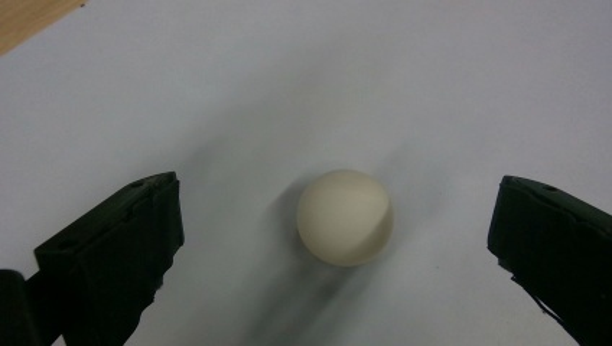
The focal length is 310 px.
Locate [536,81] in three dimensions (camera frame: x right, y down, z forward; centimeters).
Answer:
(13.4, -5.4, 18.1)

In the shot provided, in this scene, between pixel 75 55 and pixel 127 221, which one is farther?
pixel 75 55

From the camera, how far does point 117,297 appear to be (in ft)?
0.210

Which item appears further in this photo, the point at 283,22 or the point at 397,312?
the point at 283,22

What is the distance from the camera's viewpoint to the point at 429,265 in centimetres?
14.6

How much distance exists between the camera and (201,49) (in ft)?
0.578

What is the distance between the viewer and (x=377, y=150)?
0.533 ft

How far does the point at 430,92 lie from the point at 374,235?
9.8 cm

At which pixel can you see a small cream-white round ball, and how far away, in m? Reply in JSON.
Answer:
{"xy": [345, 216], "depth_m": 0.116}

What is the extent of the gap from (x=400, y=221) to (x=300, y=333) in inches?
2.71

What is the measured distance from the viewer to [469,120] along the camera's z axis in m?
0.171

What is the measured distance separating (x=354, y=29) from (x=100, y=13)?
148mm

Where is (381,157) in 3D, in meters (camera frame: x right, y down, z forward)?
(0.039, -0.008, 0.162)

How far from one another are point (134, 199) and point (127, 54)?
5.41 inches

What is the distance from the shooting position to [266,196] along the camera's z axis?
152 millimetres

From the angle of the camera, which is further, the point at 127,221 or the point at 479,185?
the point at 479,185

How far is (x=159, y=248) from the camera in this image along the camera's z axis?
0.253 feet

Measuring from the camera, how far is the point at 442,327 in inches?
5.44
